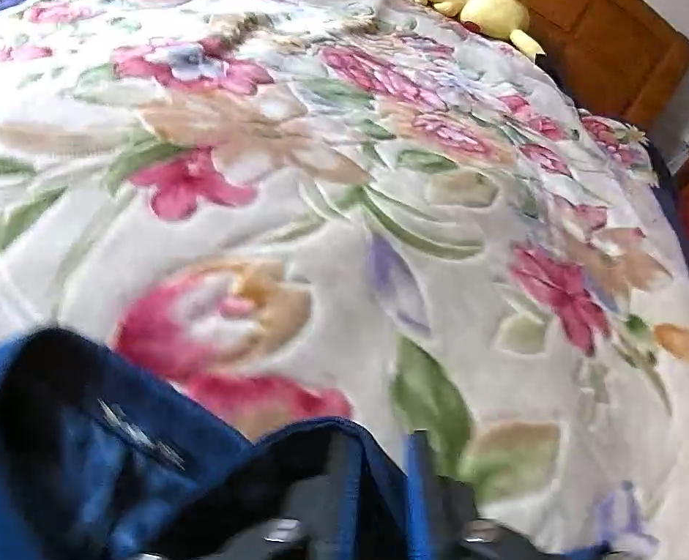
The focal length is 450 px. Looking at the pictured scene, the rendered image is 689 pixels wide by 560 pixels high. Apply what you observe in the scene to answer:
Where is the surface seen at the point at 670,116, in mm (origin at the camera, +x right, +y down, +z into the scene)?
(1154, -630, 1263)

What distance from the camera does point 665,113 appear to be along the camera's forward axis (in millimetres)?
1259

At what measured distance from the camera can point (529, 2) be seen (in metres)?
1.205

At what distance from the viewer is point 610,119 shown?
48.26 inches

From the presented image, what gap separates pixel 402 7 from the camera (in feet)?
3.670

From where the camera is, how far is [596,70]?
1245 millimetres

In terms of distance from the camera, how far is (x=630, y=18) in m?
1.126

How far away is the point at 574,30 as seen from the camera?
3.954ft

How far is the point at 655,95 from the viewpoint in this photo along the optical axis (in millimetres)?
1215

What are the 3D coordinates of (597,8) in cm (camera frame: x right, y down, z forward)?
(81.0, -93.8, 114.7)

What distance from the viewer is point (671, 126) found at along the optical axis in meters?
1.271
